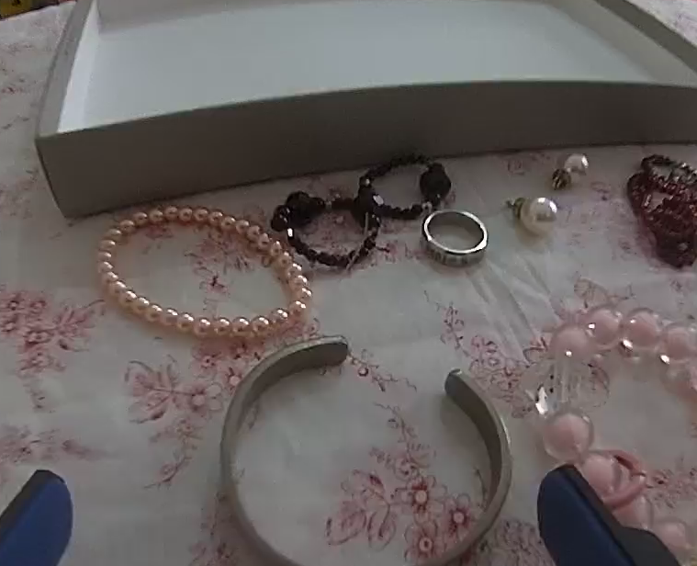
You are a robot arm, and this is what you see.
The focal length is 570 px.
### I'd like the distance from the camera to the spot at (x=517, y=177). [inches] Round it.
8 in.

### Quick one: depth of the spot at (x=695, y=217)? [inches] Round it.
8 in.

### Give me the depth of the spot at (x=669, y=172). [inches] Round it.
9 in.

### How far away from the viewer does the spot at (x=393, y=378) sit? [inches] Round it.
6 in.

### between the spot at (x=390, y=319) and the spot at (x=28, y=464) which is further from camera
The spot at (x=390, y=319).

